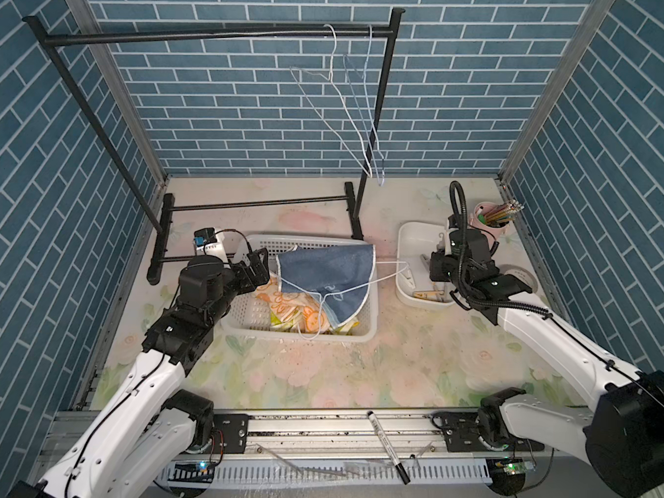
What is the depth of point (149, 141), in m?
1.152
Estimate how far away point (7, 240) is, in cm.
65.1
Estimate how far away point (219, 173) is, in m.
1.266
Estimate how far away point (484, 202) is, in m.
1.019
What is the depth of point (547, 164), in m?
1.057
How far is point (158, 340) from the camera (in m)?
0.537
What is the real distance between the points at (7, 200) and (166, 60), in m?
0.504
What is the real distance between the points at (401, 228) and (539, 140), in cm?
52.1
